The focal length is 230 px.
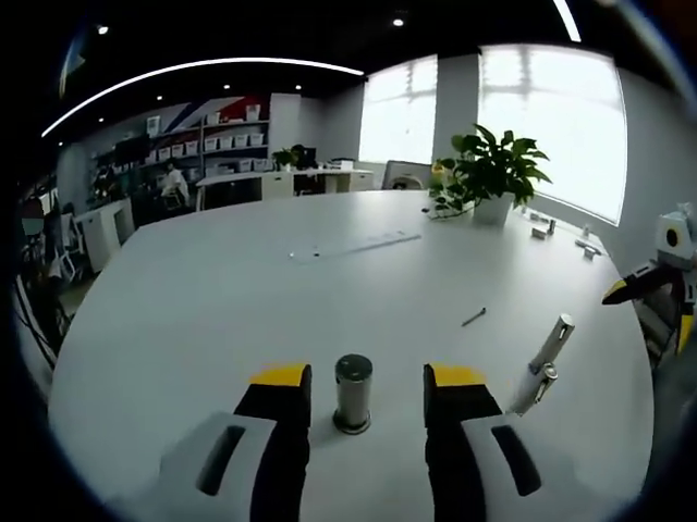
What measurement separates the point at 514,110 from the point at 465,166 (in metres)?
2.102

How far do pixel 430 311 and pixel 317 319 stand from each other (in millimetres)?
132

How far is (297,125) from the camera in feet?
14.991

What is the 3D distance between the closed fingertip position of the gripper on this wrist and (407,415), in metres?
0.065

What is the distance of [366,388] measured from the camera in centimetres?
10.9

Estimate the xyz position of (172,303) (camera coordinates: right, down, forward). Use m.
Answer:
(-0.252, 0.050, 0.223)

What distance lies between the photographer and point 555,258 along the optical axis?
488 millimetres

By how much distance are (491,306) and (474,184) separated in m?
0.555

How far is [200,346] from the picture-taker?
0.576ft

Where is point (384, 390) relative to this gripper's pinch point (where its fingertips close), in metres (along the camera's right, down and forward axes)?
(0.013, 0.041, 0.048)

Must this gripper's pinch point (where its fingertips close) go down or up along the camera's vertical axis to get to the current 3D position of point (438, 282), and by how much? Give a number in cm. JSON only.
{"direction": "up", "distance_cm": 3.4}

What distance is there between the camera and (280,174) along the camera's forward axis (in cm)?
250.5

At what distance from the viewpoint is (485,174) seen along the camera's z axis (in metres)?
0.654

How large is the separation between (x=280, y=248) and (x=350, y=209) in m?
0.378

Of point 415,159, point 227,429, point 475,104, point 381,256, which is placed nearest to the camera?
point 227,429

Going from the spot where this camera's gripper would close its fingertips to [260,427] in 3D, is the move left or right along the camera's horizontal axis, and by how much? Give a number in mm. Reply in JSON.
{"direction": "left", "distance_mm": 35}

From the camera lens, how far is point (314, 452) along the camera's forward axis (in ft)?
0.361

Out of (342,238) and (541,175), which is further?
(541,175)

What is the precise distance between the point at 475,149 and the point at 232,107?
5325mm

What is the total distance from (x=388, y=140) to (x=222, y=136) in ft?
11.472

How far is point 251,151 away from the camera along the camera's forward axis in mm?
4088

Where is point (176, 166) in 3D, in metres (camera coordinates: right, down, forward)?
(-3.778, -2.003, 3.176)

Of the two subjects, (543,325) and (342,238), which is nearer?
(543,325)

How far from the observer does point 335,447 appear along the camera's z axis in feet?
0.381

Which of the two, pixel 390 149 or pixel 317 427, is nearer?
pixel 317 427

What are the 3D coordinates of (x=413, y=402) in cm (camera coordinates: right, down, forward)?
(3.8, 10.6, 15.3)

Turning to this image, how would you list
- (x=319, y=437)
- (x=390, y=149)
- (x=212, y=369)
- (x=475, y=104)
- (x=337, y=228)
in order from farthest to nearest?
1. (x=390, y=149)
2. (x=475, y=104)
3. (x=337, y=228)
4. (x=212, y=369)
5. (x=319, y=437)
